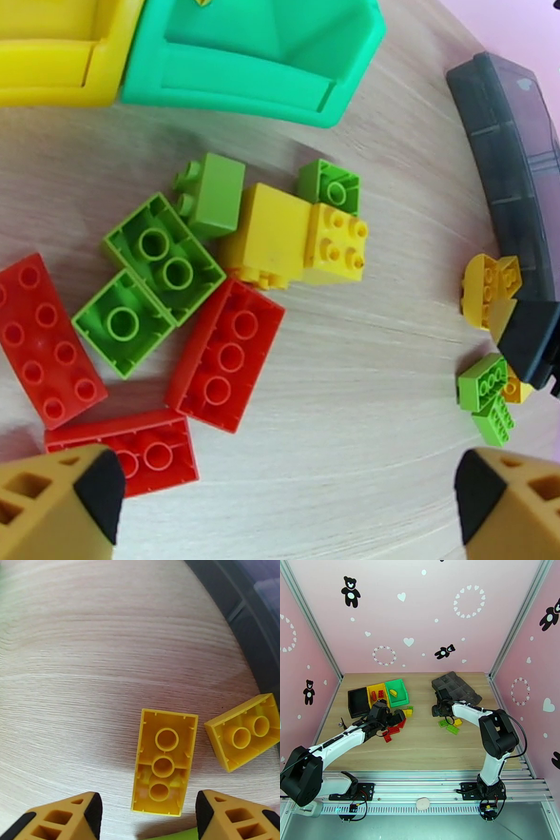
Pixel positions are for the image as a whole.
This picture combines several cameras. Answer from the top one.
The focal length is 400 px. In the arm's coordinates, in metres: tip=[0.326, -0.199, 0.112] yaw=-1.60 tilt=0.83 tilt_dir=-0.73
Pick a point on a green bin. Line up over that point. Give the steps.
Green bin: at (264, 39)
Spot straight below the gripper: (179, 413)
Error right in the picture ≈ 0.047 m
Error up in the picture ≈ 0.213 m
Picture right, in the arm's axes = (cos(yaw), sin(yaw)) = (cos(-1.60), sin(-1.60)) = (-0.029, -1.000)
Picture up, in the arm's axes = (-sin(yaw), cos(yaw)) = (1.000, -0.029)
Move = error right · picture right + error up · picture up = 0.047 · (-0.029, -1.000) + 0.213 · (1.000, -0.029) = (0.212, -0.053) m
Goal = tip + move = (0.326, -0.199) + (0.212, -0.053) = (0.538, -0.252) m
Distance to move = √(0.212² + (-0.053)²) = 0.219 m
Lined up before the move (within 0.02 m)? 0.219 ≥ 0.02, so no
